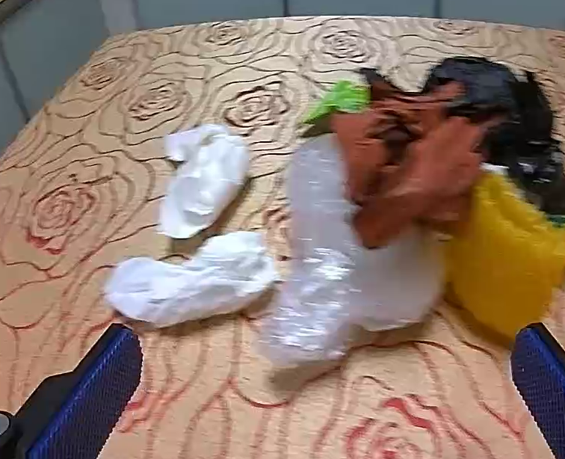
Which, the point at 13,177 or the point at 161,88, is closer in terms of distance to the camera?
the point at 13,177

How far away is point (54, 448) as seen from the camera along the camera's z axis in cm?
7.0

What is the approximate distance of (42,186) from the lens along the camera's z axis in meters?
0.33

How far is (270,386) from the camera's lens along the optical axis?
0.662ft

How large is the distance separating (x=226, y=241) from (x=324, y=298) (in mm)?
71

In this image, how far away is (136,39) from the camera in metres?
0.52

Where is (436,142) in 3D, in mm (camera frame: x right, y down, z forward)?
(52, -29, 149)

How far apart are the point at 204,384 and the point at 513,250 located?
0.15 m

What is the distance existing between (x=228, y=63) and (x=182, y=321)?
0.995ft

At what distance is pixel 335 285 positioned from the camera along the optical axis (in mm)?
181

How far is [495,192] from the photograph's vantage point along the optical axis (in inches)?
6.58

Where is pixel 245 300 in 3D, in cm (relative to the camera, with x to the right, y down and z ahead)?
(-1.8, 3.4, 21.8)

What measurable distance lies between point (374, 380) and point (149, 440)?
0.347ft

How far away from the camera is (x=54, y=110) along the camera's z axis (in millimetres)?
414

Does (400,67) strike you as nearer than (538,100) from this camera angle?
No

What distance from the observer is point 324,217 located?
18.7 centimetres

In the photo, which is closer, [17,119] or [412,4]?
[17,119]

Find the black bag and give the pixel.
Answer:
(517, 124)
